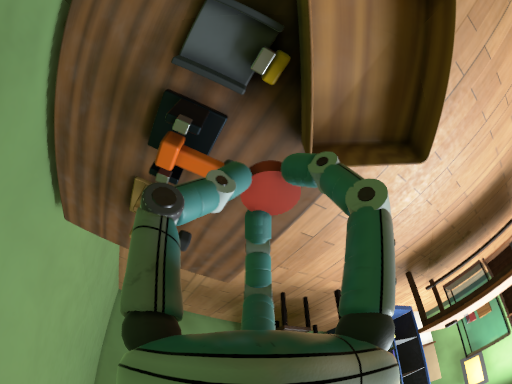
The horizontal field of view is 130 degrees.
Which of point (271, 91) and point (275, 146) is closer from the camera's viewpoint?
point (271, 91)

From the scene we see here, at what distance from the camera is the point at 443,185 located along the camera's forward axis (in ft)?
4.75

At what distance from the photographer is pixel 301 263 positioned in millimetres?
2110

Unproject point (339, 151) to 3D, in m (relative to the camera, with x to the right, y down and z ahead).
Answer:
(0.137, -0.067, 0.351)

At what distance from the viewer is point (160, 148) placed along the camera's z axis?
27.7 centimetres

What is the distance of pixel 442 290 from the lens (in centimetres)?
324.5

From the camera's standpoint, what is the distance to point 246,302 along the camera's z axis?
10.6 centimetres

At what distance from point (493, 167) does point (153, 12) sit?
2629 millimetres

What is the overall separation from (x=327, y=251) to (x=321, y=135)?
1831 millimetres

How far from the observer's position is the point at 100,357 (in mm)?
1953

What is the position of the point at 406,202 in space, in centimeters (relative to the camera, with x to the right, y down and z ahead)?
(123.4, 8.6, 157.3)

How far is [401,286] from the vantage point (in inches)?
107.57

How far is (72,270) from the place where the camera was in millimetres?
800

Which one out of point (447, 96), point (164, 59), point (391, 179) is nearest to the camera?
point (164, 59)

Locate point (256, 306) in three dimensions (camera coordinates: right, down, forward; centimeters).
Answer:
(0.0, 5.5, 10.0)

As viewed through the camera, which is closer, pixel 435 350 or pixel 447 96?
pixel 447 96

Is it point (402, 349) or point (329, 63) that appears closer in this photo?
point (329, 63)

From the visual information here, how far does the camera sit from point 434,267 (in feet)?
7.99

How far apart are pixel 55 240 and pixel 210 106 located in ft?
2.49

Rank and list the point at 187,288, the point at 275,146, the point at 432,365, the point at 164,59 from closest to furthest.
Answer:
1. the point at 164,59
2. the point at 275,146
3. the point at 187,288
4. the point at 432,365

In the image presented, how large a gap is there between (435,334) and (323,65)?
23.669ft

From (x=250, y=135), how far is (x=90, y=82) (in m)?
0.30

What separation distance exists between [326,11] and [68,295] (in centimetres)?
140.5
